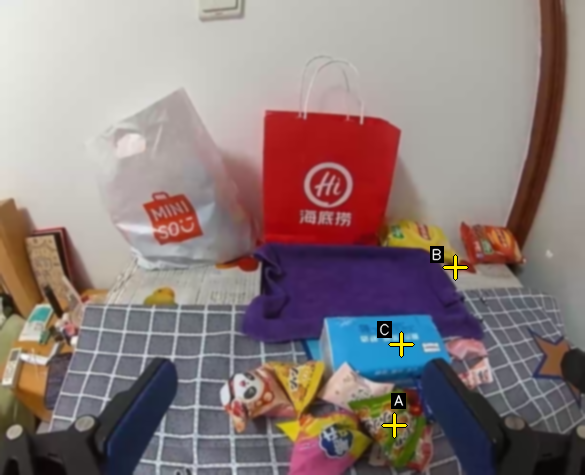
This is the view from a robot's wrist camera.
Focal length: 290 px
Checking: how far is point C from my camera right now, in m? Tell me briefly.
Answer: The depth is 0.320 m.
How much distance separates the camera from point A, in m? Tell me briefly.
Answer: Somewhere near 0.230 m.
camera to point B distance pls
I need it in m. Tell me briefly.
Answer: Looks like 0.583 m.
